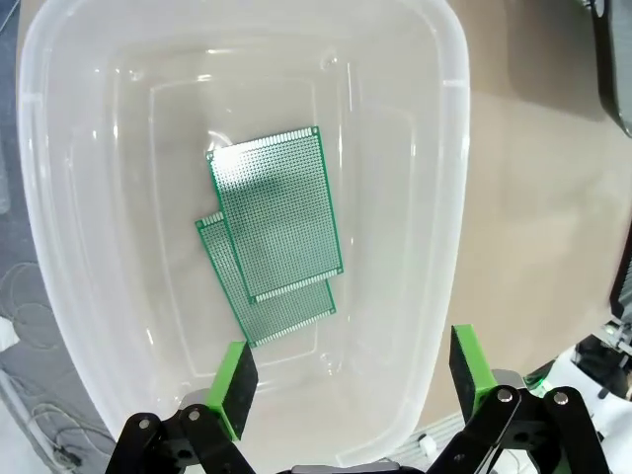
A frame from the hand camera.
Checking the point at x=323, y=77 against the point at x=34, y=115, the farther from the camera turns out to be the point at x=323, y=77.
Checking the point at x=245, y=39 against the point at x=54, y=141, the farther from the camera turns out to be the point at x=245, y=39.
Checking the point at x=73, y=355 against the point at x=310, y=290, the farther from the camera turns out to be the point at x=310, y=290.
